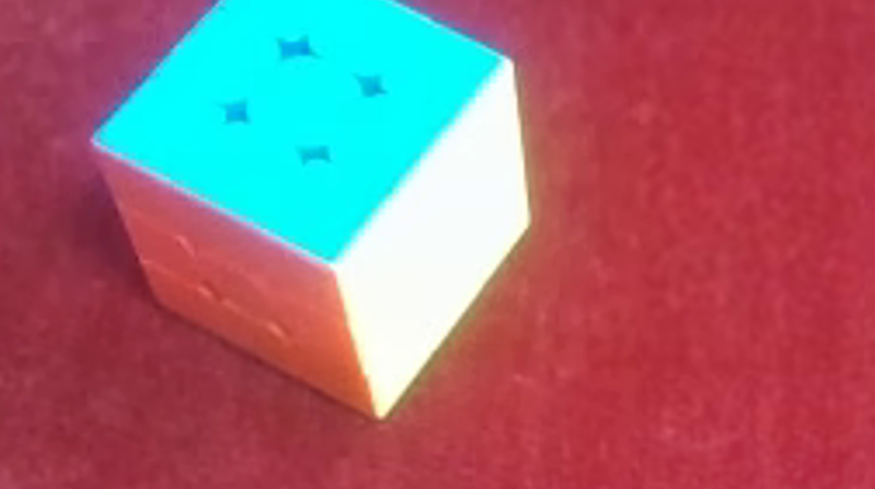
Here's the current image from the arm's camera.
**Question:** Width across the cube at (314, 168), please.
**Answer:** 7.8 cm.

